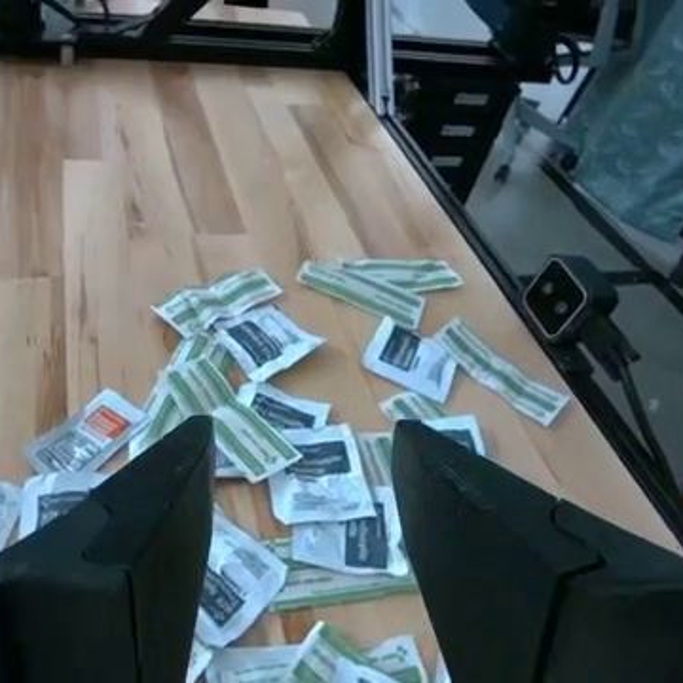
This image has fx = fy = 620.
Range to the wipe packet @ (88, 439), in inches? around 12.5 in
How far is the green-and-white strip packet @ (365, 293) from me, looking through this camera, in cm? around 43.5 cm
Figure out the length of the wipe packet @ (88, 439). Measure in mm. around 59 mm
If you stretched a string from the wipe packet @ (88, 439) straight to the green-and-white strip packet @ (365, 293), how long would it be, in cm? around 21.9 cm
